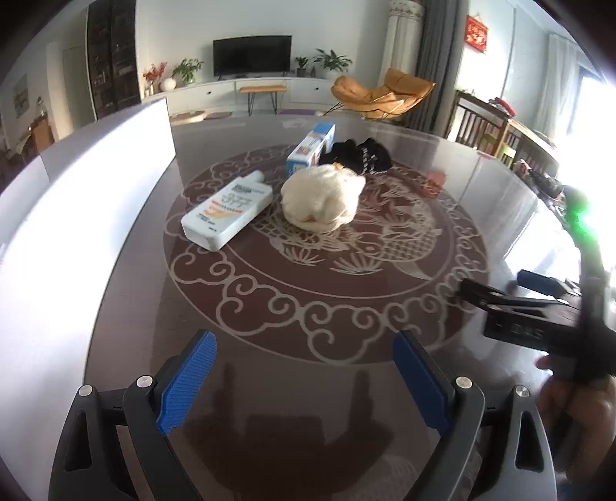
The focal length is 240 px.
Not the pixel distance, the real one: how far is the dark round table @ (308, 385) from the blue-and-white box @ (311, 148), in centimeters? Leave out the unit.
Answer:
22.4
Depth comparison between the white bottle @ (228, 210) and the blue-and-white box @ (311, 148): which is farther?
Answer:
blue-and-white box
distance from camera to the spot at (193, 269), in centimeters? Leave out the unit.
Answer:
17.5
